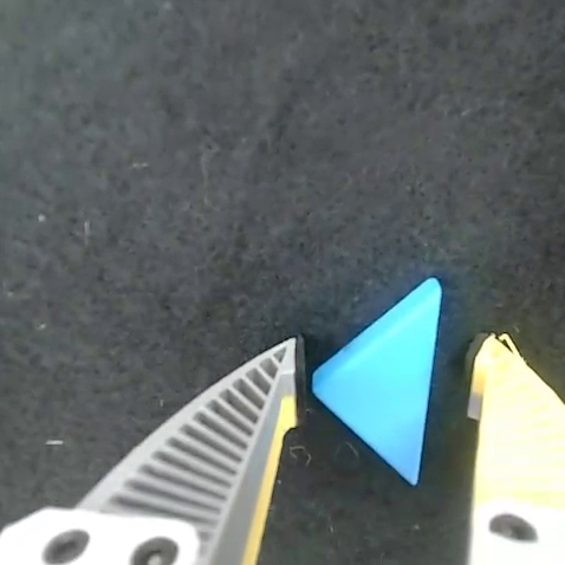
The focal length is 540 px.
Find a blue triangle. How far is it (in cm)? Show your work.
Pixel: (383, 378)
Edge pixels: (319, 367), (430, 382)
Size in pixels = sqrt((430 - 319)**2 + (382 - 367)**2) = 112 px
Physical size ~ 2.5 cm
Distance = focal length * physical size / size in pixels = 540 * 2.5 / 112 = 12.1 cm
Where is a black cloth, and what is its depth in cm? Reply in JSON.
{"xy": [318, 141], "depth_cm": 10.3}
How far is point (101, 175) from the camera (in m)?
0.104
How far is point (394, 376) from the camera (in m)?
0.117
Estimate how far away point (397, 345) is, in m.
0.115
